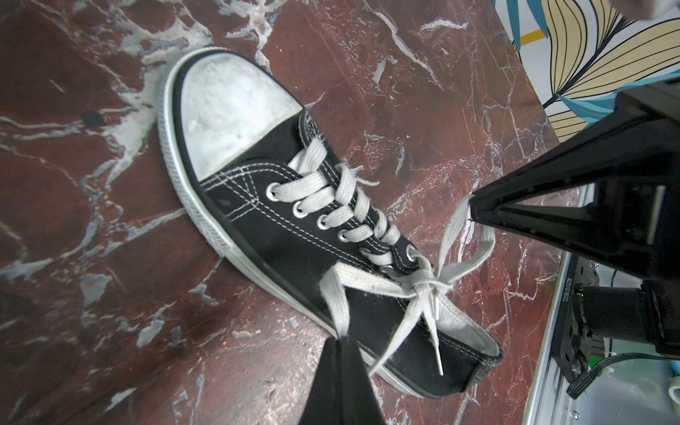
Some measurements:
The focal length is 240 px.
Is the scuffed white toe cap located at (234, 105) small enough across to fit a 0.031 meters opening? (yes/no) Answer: No.
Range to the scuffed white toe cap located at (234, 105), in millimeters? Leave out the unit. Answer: 120
